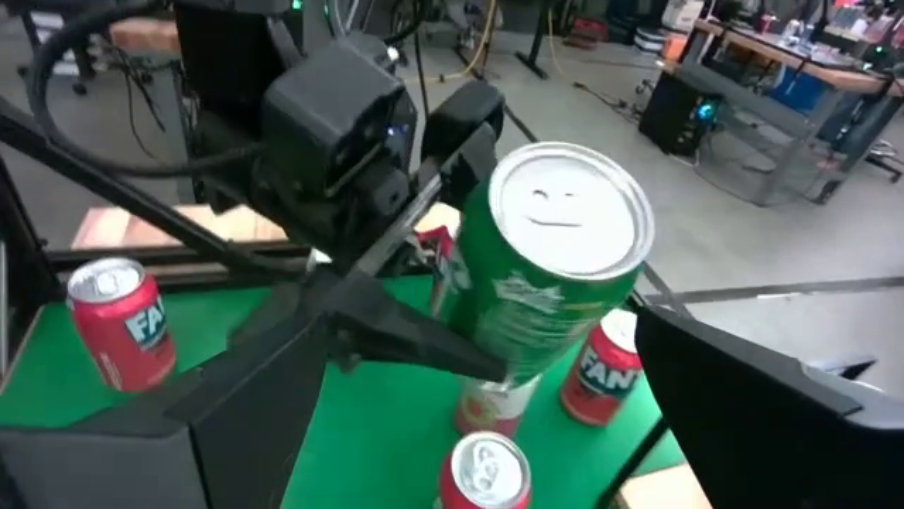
Operator: Which way, right or left, should the view swing so the shot moves off the green can seen at 554,241 and onto the red can seen at 110,289? Return JSON.
Robot: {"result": "left"}
Operator: Which way, rightward or leftward in the camera's view, must the red can seen at 110,289 be slid to knock into the green can seen at 554,241? Return JSON.
Robot: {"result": "rightward"}
Operator: Which would a tape measure from the camera show a smaller reading for, the red can seen at 110,289 or the green can seen at 554,241? Return JSON.
Robot: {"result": "the green can"}
Operator: Suppose a cable pulls the green can seen at 554,241 and the red can seen at 110,289 toward the lens at the same speed. Does the red can seen at 110,289 arrive first? Return JSON.
Robot: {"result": "no"}
